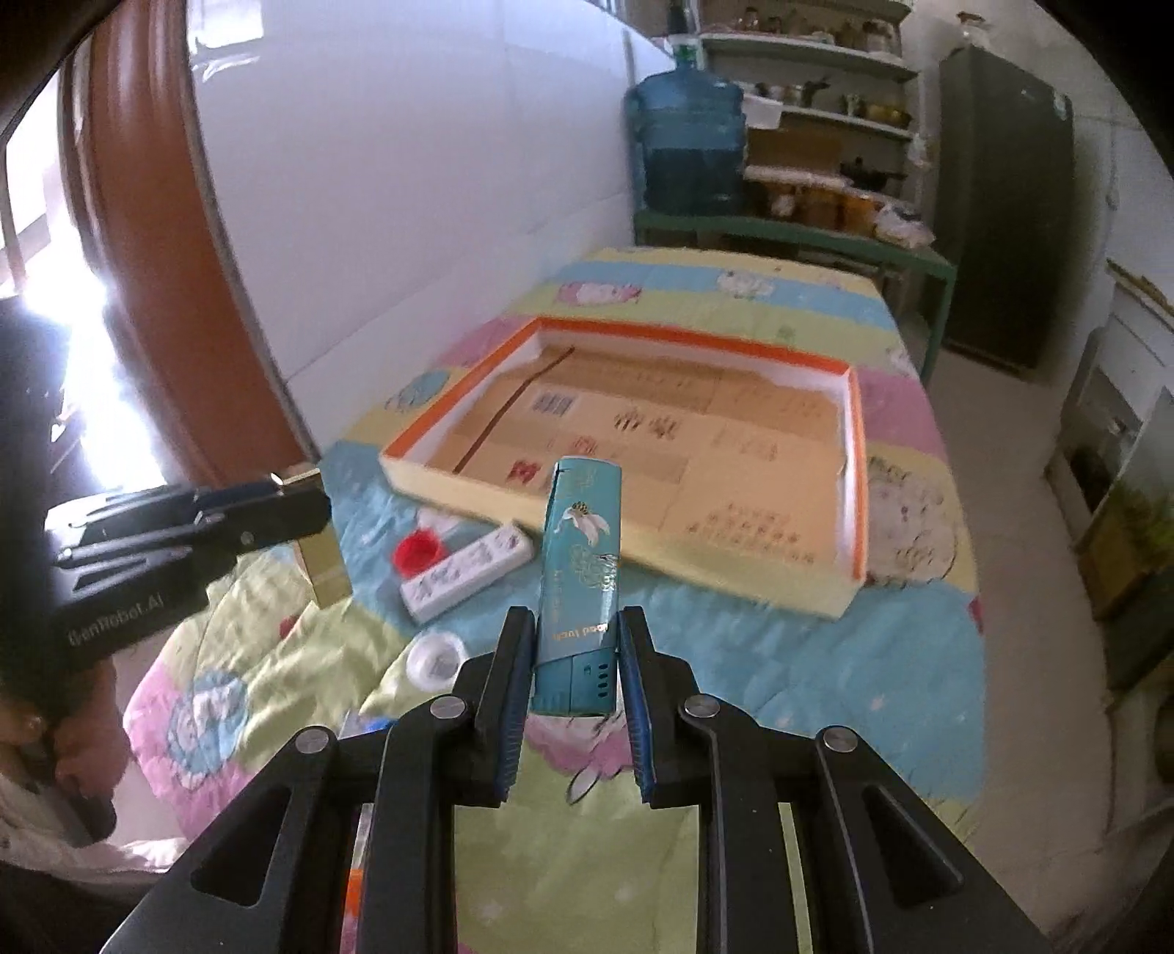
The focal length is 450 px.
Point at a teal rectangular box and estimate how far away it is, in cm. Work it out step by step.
Position in the image: (580, 538)
Endpoints: (542, 584), (618, 589)
Apparent size = sqrt((618 - 542)^2 + (589 - 584)^2) = 76 px
Actual size ≈ 2.1 cm
Depth = focal length * actual size / apparent size = 450 * 2.1 / 76 = 12.4 cm
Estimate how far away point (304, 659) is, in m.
0.216
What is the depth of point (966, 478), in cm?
93.0
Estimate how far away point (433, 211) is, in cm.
39.6
